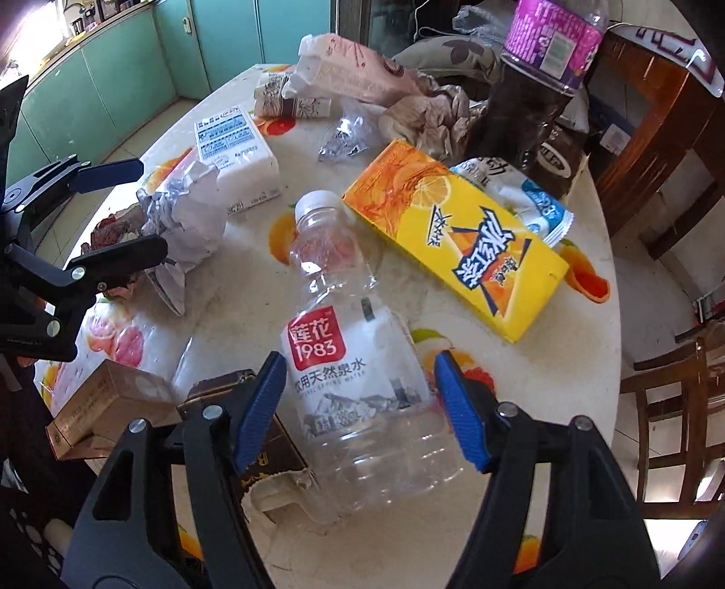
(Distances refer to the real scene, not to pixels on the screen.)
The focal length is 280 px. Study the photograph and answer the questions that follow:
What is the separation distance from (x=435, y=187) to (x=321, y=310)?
94 mm

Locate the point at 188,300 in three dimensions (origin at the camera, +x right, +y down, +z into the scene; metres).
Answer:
(-0.116, 0.011, 0.161)

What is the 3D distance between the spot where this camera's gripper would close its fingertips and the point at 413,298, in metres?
0.06

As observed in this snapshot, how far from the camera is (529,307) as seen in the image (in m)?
0.13

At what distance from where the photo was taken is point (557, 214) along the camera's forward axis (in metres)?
0.16

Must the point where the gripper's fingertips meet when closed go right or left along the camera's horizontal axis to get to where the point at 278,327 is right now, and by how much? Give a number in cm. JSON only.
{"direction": "left", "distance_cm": 5.0}

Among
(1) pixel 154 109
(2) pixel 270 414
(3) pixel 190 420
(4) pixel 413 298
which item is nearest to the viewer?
(3) pixel 190 420

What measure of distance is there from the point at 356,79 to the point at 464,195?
12.6 centimetres

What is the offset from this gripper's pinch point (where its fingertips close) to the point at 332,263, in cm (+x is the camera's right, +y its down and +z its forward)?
(-1.4, -4.6, 0.2)

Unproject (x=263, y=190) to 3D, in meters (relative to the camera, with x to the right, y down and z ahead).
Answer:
(-0.071, -0.068, 0.185)

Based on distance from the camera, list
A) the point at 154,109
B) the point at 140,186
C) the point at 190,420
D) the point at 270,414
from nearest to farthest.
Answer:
the point at 190,420
the point at 270,414
the point at 140,186
the point at 154,109

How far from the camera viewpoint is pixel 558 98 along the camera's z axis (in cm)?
12.5

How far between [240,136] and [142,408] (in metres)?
0.20

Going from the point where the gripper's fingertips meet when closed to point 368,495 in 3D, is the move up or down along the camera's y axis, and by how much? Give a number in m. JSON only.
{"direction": "down", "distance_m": 0.048}

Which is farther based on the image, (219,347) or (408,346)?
(219,347)

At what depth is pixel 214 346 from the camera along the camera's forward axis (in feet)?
0.49

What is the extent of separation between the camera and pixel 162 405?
11.6 centimetres

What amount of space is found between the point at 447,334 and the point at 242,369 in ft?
0.41

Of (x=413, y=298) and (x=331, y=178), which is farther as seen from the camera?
(x=331, y=178)

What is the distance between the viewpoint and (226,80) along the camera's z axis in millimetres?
882

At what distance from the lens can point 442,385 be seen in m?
0.10

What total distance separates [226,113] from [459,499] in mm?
341

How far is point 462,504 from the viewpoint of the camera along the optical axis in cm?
11.7

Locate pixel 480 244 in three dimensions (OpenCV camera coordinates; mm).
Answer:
(63, -21, 138)

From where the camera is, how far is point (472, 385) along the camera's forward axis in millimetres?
88

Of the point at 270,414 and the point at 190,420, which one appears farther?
the point at 270,414

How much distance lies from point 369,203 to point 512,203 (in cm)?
10.8
